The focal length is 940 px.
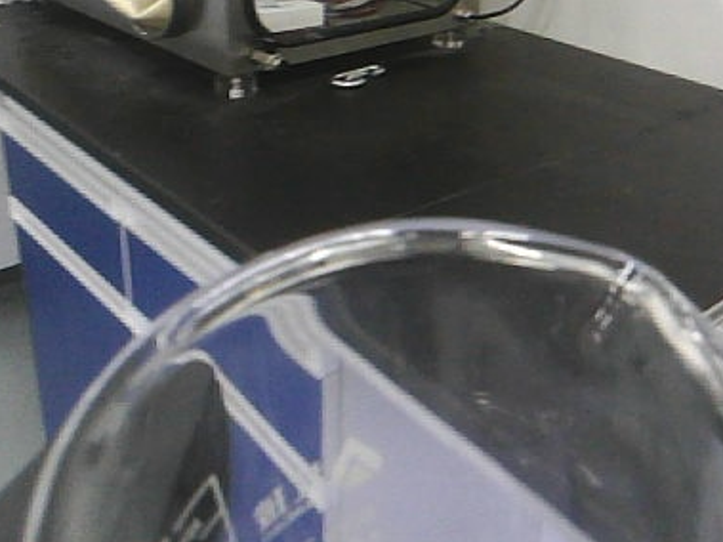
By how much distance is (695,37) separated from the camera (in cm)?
126.4

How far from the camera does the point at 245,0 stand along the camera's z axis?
1133mm

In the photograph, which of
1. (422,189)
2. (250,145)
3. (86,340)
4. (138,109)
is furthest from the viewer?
(86,340)

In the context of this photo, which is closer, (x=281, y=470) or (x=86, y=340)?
(x=281, y=470)

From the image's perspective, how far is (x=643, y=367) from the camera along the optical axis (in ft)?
0.364

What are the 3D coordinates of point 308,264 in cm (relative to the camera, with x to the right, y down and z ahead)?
(-0.6, -0.1, 11.7)

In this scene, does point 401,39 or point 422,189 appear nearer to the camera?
point 422,189

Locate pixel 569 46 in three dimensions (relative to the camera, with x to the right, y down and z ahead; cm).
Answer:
(32.3, -34.8, 141.7)

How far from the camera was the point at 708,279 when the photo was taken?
0.797 m

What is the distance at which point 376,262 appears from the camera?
118mm

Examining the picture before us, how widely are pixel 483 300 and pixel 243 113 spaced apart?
3.485ft

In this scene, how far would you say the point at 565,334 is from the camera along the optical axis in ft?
0.384

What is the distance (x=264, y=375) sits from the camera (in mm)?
119

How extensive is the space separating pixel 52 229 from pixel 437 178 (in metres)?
0.580

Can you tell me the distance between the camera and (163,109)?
115.7cm

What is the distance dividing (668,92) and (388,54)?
1.322ft

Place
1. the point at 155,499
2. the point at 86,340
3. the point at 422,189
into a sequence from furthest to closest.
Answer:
the point at 86,340 > the point at 422,189 > the point at 155,499

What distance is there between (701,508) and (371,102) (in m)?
1.113

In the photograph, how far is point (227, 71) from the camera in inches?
46.08

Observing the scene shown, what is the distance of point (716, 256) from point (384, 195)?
12.82 inches

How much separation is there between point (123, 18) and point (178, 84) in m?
0.154

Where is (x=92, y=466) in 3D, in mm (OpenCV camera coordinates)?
(-26, 19, 98)

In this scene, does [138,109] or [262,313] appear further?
[138,109]
